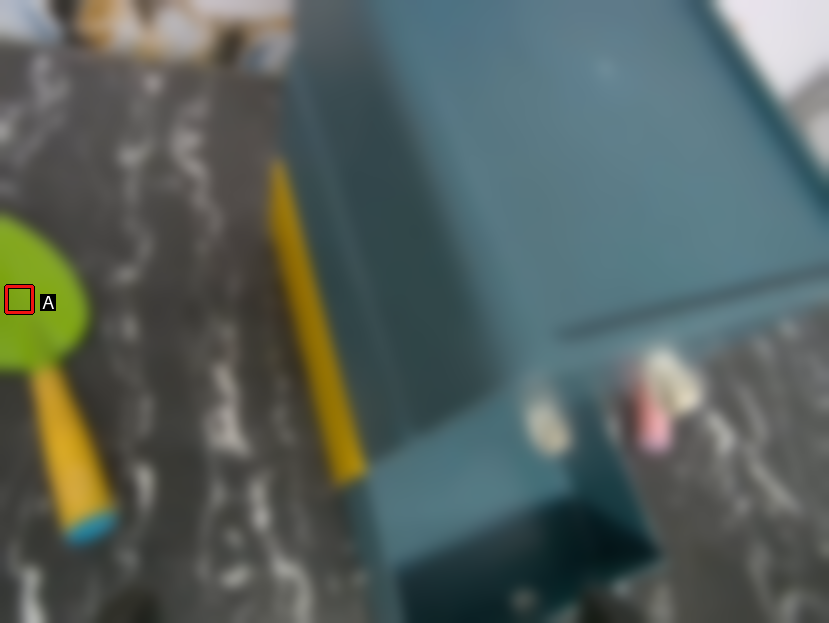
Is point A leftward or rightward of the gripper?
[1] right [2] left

[2] left

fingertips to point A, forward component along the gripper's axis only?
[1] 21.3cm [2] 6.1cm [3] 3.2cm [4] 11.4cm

[1] 21.3cm

